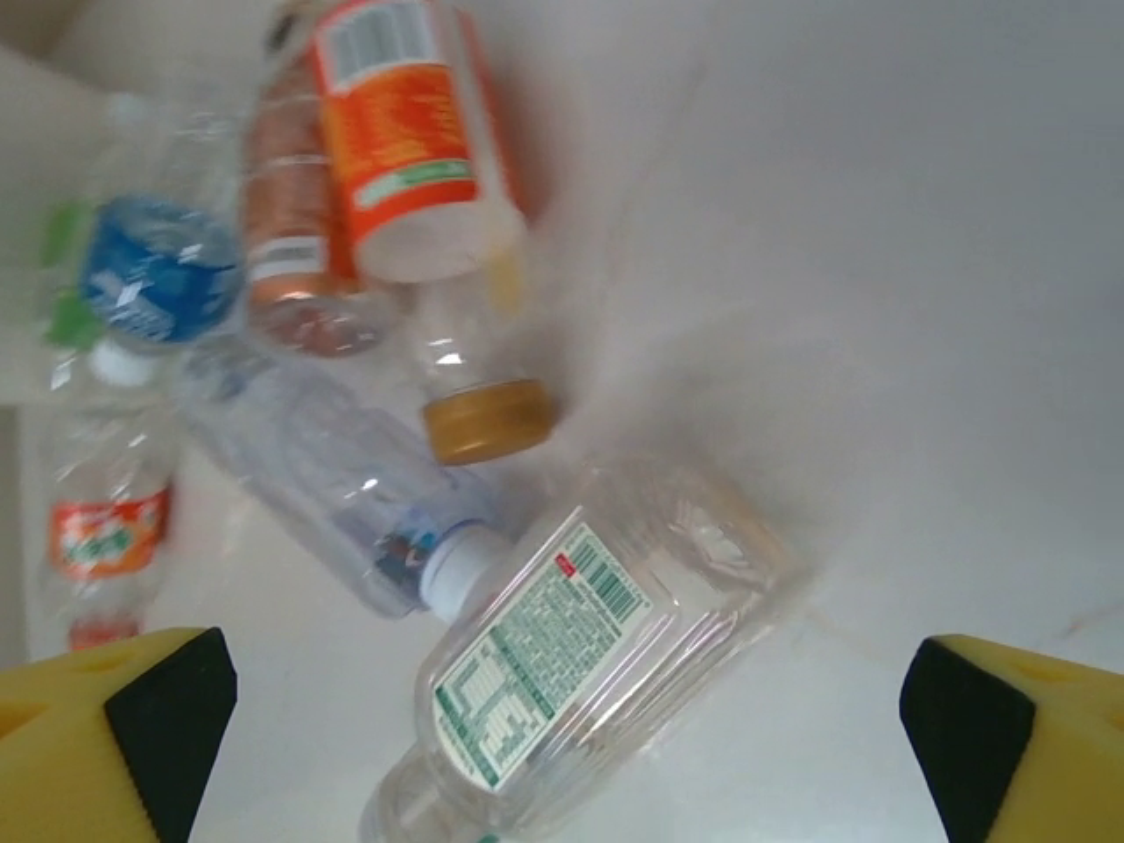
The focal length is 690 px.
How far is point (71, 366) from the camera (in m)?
0.366
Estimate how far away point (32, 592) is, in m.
0.515
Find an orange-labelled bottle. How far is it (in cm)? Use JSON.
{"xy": [397, 123], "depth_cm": 20.8}
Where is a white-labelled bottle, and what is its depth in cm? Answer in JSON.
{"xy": [545, 654], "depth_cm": 16.5}
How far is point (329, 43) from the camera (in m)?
0.218
